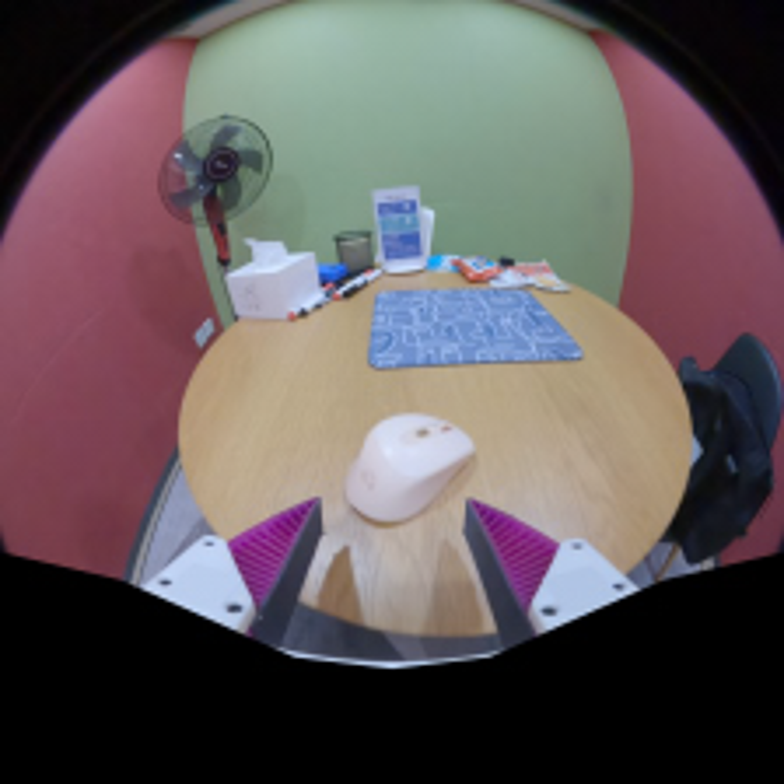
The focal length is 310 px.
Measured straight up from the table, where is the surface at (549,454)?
It's 0 centimetres up.

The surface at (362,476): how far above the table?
It's 3 centimetres up.

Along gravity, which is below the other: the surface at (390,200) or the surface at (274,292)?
The surface at (274,292) is lower.

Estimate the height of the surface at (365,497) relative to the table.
Its height is 2 centimetres.

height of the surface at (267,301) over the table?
It's 4 centimetres up.

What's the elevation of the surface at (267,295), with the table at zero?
Its height is 5 centimetres.

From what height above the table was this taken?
The camera is at 22 centimetres.

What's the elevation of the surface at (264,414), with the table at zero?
It's 0 centimetres up.

